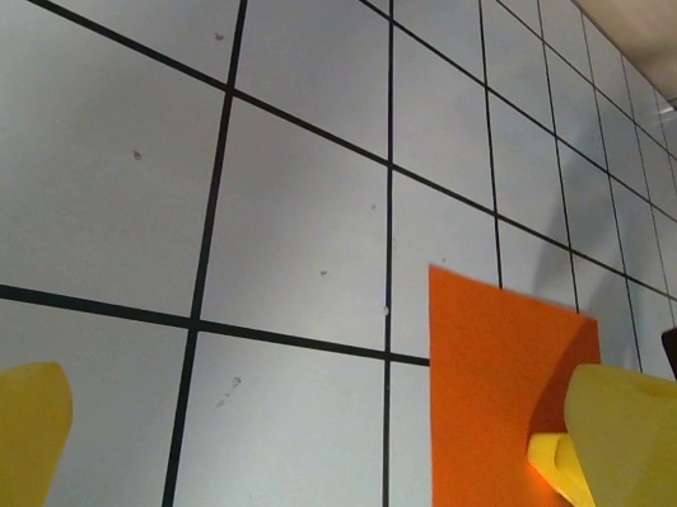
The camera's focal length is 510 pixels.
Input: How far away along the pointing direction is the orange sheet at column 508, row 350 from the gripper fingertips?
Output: approximately 16.1 cm
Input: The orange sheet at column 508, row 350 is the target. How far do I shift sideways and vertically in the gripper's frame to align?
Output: right 11.6 cm / down 13.7 cm
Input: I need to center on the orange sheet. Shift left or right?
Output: right
